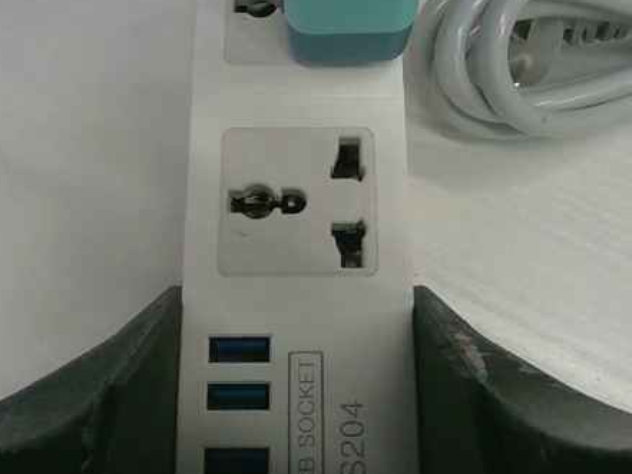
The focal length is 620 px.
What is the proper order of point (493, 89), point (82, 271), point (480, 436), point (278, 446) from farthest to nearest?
point (82, 271), point (493, 89), point (278, 446), point (480, 436)

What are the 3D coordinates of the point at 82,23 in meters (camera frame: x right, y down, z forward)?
(-0.074, -0.067, 0.192)

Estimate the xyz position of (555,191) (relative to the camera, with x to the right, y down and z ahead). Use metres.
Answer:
(0.067, -0.013, 0.173)

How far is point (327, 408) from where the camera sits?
122 millimetres

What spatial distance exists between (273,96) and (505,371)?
0.261 ft

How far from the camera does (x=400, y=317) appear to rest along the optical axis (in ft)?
0.418

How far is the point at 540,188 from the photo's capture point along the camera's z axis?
17.4 cm

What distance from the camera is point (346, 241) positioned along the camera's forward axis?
0.440ft

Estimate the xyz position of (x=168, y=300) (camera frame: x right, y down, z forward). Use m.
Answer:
(-0.031, 0.013, 0.129)

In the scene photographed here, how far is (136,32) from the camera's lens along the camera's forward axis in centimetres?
19.1

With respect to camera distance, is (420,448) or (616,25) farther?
(616,25)

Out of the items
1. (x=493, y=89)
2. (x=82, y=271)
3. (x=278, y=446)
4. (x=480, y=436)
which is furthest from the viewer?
(x=82, y=271)

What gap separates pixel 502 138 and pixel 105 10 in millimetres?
128

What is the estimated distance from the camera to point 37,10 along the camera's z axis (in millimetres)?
194

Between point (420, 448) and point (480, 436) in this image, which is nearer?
point (480, 436)

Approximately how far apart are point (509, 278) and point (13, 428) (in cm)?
12.9

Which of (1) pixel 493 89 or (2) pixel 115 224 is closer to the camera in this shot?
(1) pixel 493 89

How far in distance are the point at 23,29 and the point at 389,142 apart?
129 millimetres

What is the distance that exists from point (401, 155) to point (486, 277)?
0.048 meters

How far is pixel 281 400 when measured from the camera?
4.81 inches

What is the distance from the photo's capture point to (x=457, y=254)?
16.8 cm

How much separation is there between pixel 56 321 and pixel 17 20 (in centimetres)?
9.9

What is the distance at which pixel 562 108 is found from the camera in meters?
0.156
